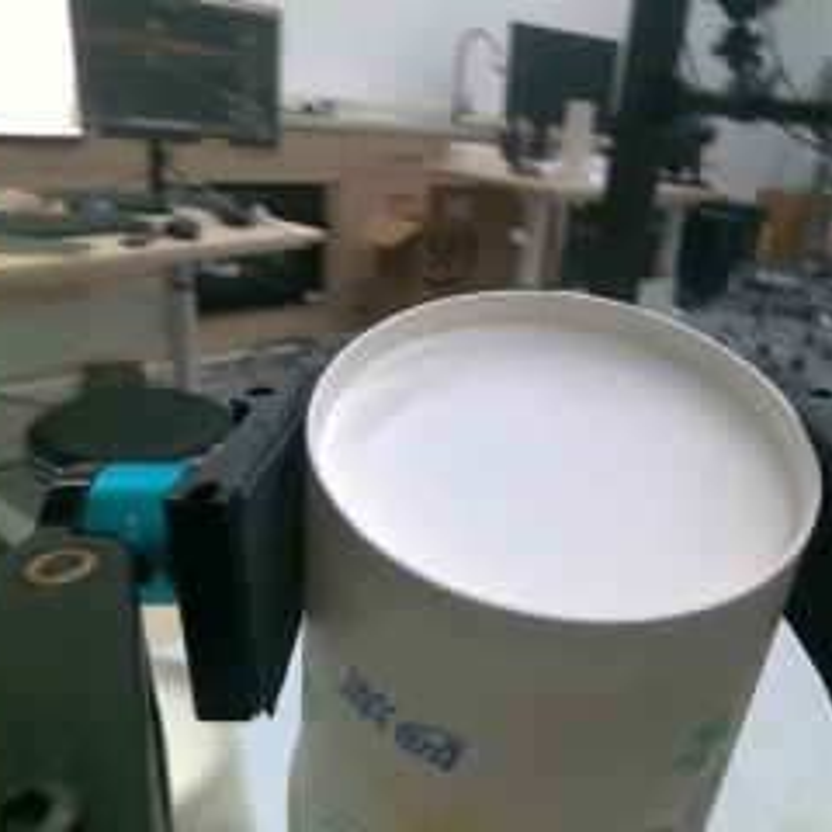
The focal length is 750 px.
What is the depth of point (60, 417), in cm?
119.7
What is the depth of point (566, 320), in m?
0.11
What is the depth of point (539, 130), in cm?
281.4
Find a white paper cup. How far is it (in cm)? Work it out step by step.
Location: (559, 573)
Endpoints: (307, 555), (792, 579)
Apparent size = √((792 − 307)² + (579 − 555)²) = 486 px
Actual size ≈ 5.0 cm
Depth = focal length × actual size / apparent size = 750 × 5.0 / 486 = 7.7 cm
